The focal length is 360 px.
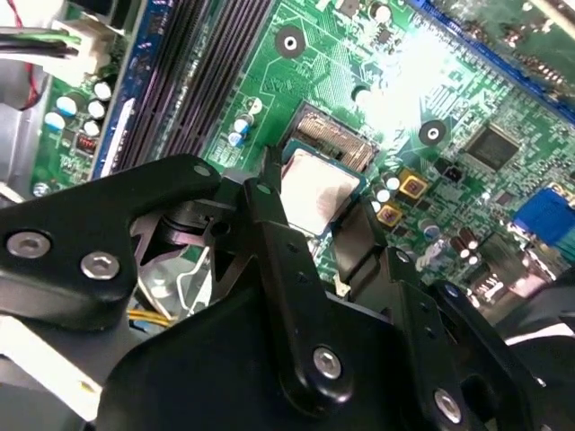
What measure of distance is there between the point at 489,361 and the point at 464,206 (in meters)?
0.10

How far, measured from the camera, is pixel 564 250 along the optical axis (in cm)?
16.0

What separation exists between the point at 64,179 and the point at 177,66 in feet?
0.27

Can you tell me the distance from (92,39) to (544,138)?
0.19m

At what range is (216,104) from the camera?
0.15m

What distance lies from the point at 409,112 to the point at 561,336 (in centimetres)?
11.3

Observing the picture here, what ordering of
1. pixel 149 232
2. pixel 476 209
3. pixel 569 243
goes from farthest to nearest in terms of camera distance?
pixel 476 209 > pixel 569 243 > pixel 149 232

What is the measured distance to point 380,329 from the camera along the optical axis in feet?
0.29

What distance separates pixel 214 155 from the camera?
16.7 cm

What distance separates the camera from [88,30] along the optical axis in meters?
0.12

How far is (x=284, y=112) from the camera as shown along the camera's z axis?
0.16 metres

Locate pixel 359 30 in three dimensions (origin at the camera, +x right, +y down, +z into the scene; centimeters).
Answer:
(2.9, -7.2, 13.9)

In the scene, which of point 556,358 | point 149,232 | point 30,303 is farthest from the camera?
point 556,358

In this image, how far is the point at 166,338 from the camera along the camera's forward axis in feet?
0.20

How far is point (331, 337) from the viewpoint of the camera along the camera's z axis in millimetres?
70

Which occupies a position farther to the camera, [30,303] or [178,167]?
[178,167]

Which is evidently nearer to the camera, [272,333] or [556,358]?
[272,333]

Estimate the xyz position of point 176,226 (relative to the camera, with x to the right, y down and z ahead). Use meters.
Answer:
(-0.033, 0.004, 0.107)

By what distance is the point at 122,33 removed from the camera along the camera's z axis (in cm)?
13.2

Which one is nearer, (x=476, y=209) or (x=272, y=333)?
(x=272, y=333)

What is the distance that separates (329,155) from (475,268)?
0.11 meters

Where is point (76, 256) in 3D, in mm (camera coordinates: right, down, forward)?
(-39, 8, 65)

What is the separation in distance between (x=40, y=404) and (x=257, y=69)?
21.8cm
